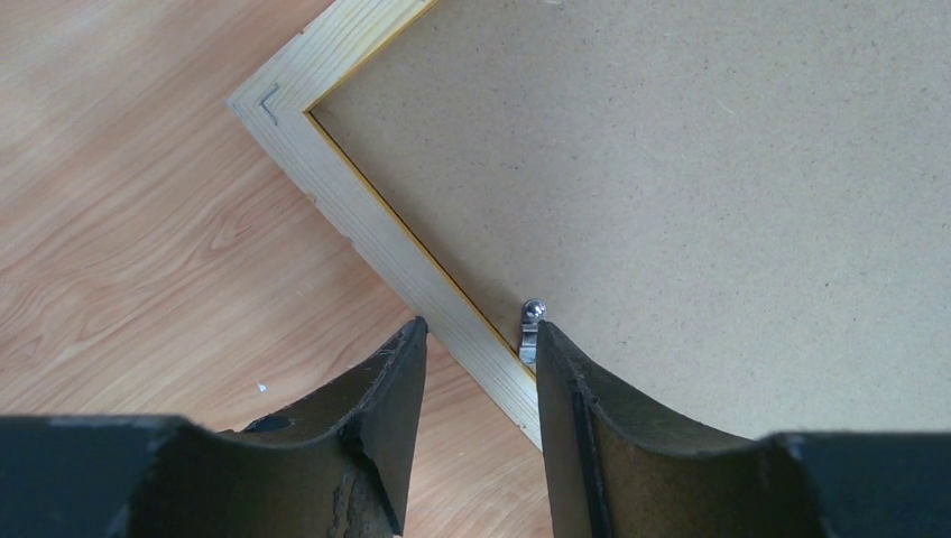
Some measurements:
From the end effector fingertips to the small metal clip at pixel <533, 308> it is 0.026 meters.
